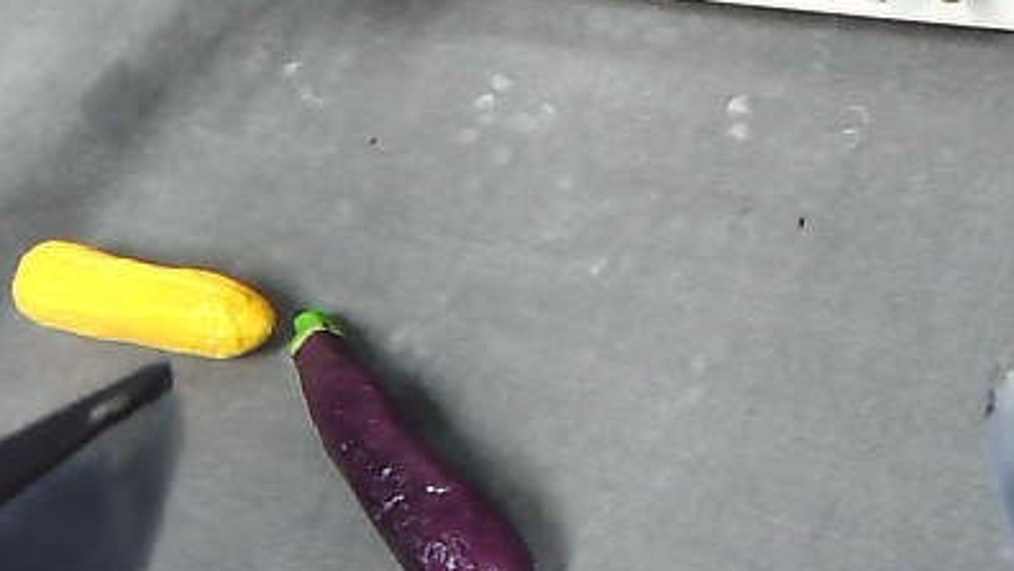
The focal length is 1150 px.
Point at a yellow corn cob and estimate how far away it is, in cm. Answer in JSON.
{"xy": [70, 288], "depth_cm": 51.1}
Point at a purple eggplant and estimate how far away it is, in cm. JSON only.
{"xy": [457, 546], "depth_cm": 39.6}
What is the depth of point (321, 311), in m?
0.510
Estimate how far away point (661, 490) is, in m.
0.423
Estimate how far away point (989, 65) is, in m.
0.490
